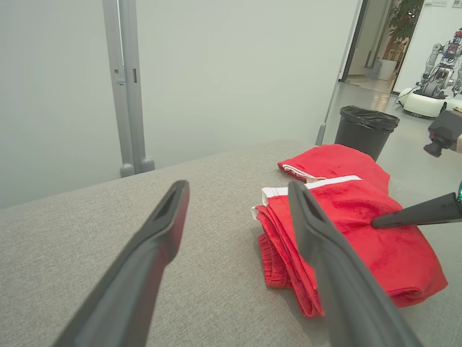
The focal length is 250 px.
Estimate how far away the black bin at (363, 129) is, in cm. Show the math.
Actual size ~ 24.7 cm
Endpoints: (339, 119), (387, 139)
Size in pixels = sqrt((387 - 339)**2 + (139 - 119)**2) = 52 px
Distance from the camera = focal length * actual size / size in pixels = 250 * 24.7 / 52 = 118.8 cm
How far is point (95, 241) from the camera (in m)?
0.298
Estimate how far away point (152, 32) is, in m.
0.636
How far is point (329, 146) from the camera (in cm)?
55.0
